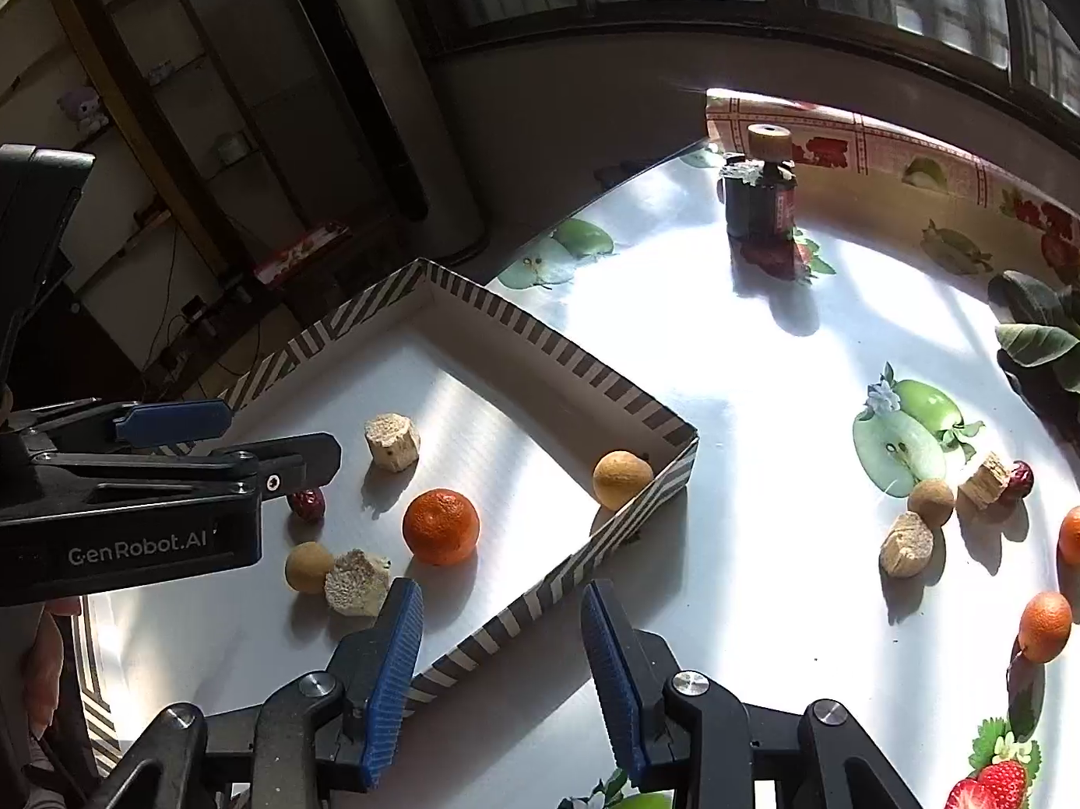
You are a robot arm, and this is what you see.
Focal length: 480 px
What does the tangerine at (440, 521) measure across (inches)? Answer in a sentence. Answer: The tangerine at (440, 521) measures 1.3 in across.
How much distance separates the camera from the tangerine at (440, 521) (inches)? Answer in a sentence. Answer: The range from the camera to the tangerine at (440, 521) is 7.7 in.
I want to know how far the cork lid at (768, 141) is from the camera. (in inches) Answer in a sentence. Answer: The depth of the cork lid at (768, 141) is 9.2 in.
